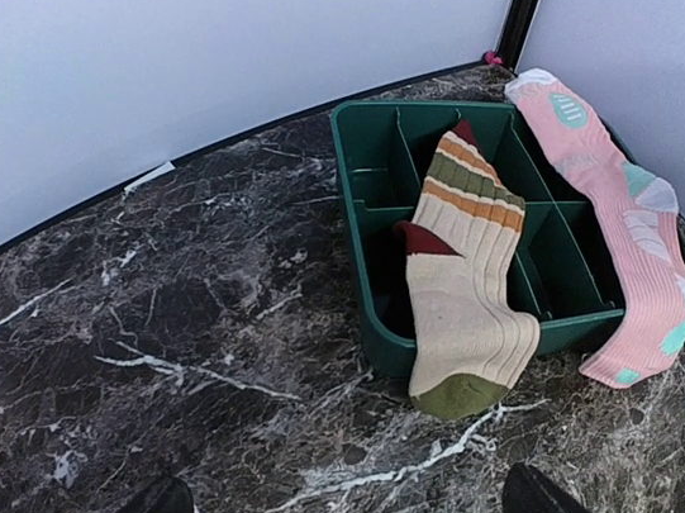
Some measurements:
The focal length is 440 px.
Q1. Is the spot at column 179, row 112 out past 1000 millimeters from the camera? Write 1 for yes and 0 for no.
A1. 0

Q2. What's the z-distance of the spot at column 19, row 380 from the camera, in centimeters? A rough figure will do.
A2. 29 centimeters

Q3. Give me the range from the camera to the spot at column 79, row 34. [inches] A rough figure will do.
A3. 12 inches

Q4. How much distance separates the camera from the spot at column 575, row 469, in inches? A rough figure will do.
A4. 11 inches

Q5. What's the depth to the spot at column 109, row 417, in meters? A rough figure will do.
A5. 0.28 meters

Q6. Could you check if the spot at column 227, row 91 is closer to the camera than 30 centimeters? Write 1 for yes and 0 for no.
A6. 0

